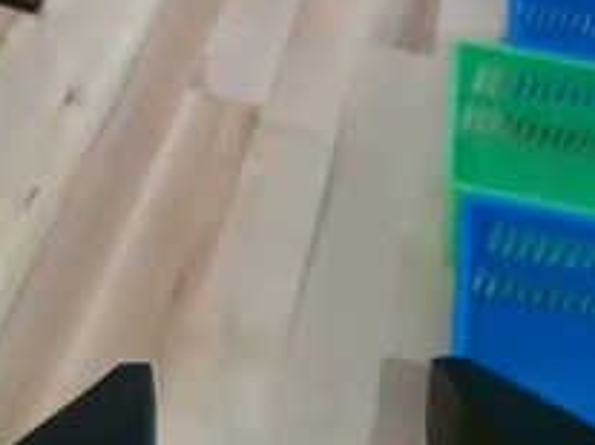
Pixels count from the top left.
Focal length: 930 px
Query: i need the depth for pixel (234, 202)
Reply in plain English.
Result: Somewhere near 0.471 m.
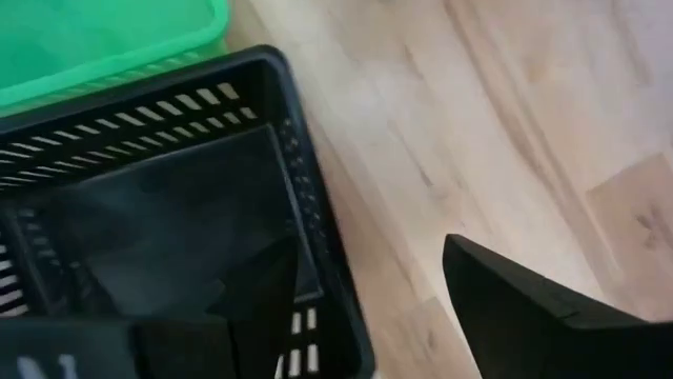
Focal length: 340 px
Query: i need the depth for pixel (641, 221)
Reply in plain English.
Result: Somewhere near 0.170 m.
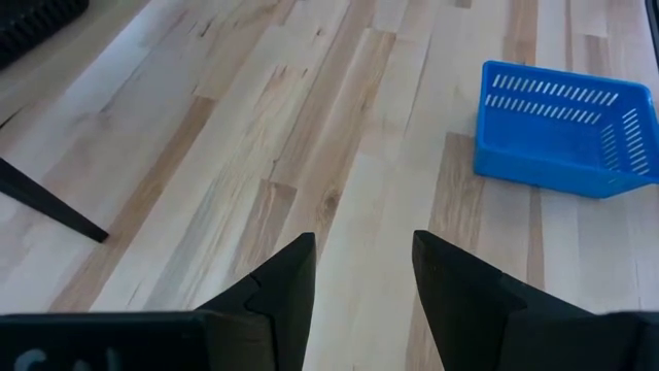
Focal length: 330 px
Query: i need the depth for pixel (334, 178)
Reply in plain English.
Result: Somewhere near 0.344 m.
